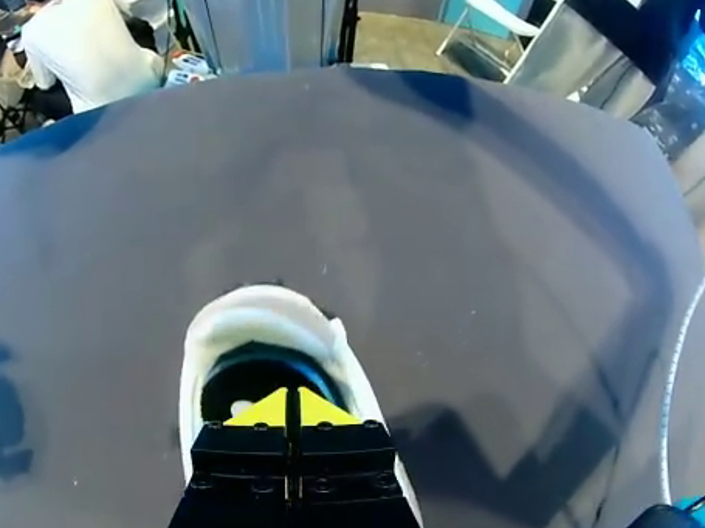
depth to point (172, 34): 32 inches.
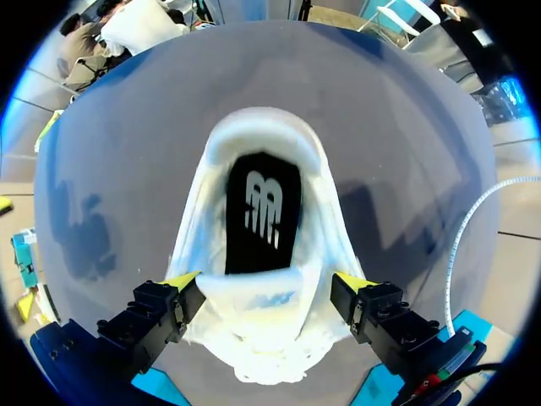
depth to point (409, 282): 7 inches.
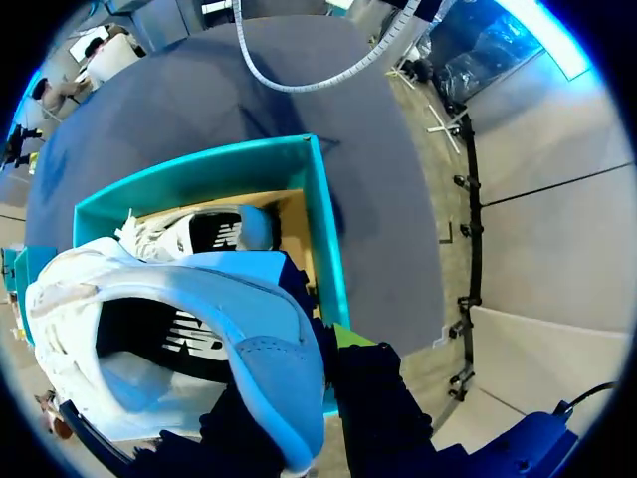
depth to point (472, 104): 45 inches.
